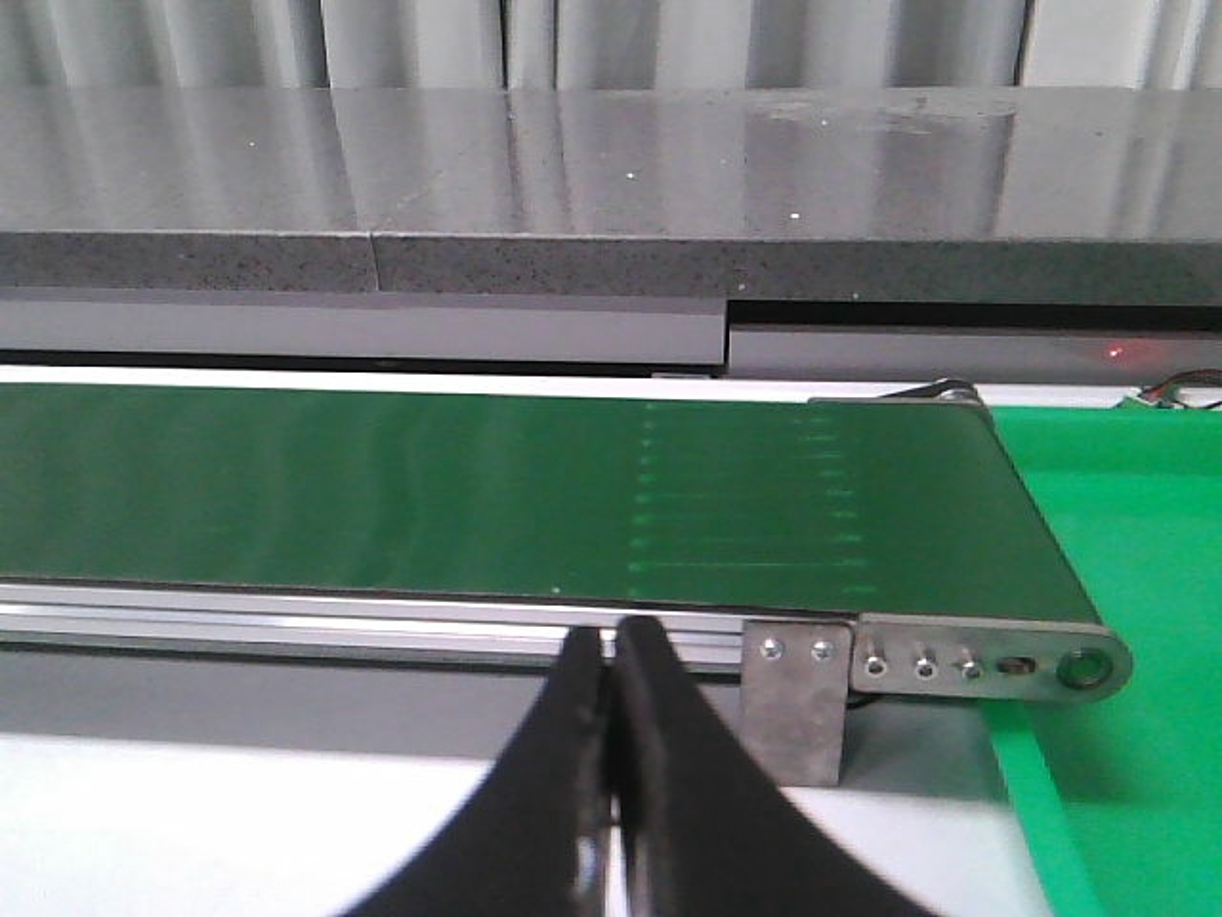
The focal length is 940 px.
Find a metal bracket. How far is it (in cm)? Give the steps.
Position in the image: (800, 698)
Endpoints: (741, 699), (844, 706)
Span in pixels = √((844 − 741)² + (706 − 699)²) = 103 px
True span ≈ 3.3 cm
Distance = focal length × true span ÷ span in pixels = 940 × 3.3 ÷ 103 = 30.1 cm
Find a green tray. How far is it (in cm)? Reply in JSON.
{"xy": [1127, 575], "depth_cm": 41.4}
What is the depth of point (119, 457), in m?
0.387
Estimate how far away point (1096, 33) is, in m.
1.005
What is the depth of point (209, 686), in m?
0.371
